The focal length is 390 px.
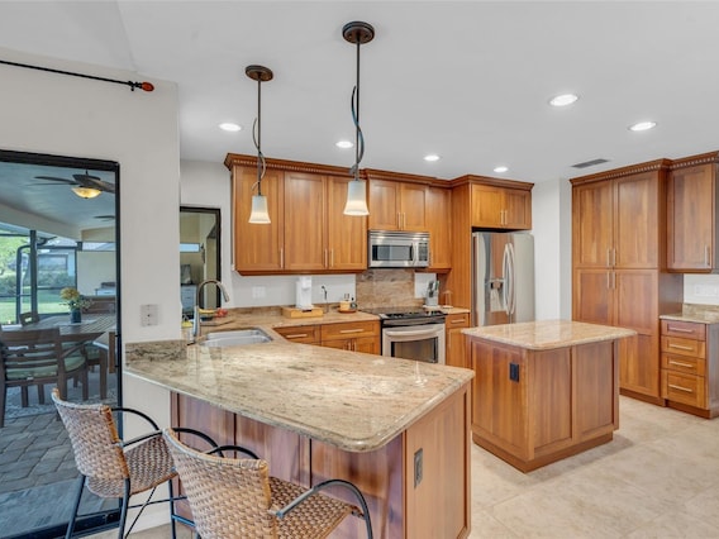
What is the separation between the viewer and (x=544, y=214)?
4.78 meters

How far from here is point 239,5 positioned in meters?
1.63

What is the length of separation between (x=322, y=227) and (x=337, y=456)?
291 centimetres

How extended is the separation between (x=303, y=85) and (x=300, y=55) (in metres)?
0.34

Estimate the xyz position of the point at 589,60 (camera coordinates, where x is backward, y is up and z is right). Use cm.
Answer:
(-199, 108, 119)

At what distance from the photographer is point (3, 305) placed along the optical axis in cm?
204

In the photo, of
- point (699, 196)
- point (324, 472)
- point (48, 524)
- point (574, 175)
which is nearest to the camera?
point (324, 472)

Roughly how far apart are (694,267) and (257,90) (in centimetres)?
417

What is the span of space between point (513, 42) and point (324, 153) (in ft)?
6.94

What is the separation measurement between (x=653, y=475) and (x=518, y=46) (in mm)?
2876

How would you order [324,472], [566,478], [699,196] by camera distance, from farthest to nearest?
[699,196] > [566,478] > [324,472]

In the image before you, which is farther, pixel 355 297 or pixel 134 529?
pixel 355 297

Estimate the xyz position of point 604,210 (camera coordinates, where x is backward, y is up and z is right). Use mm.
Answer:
(-4317, 661, 2751)

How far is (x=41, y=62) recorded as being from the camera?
2018 mm

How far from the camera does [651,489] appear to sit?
246cm

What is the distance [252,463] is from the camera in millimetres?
1033

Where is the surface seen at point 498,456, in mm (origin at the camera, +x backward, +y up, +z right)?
(-2920, -1404, 1045)

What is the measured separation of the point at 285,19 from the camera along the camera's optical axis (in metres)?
1.71

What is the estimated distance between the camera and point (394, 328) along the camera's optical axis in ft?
13.1

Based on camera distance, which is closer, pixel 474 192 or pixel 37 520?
pixel 37 520

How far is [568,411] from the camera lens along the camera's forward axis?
2820mm

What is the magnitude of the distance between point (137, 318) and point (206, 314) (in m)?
1.56

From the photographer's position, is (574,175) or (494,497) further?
(574,175)
